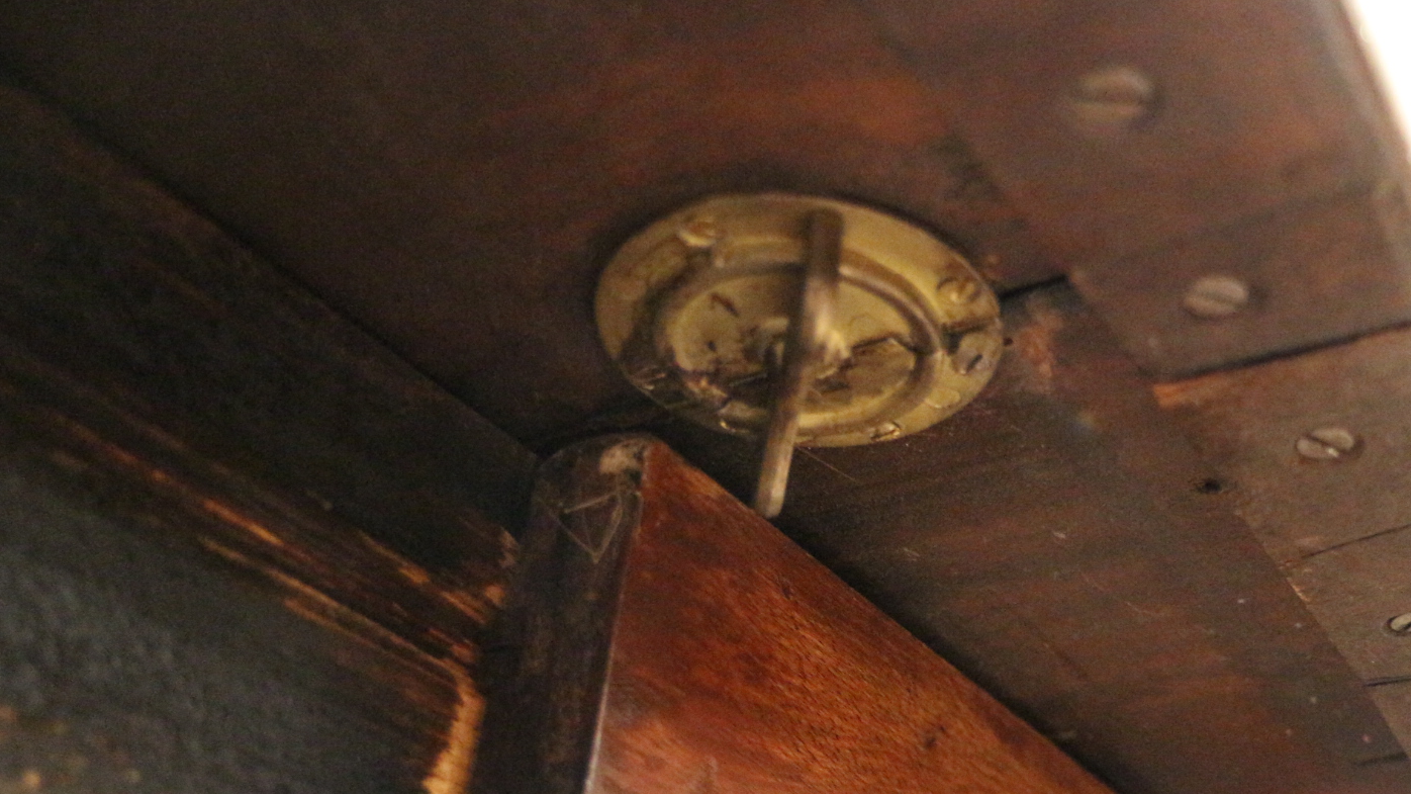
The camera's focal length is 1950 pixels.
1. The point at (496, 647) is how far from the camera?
Around 0.352 m.
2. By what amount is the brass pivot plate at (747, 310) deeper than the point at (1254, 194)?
Around 0.056 m.
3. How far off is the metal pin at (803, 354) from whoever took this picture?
Around 0.312 m.
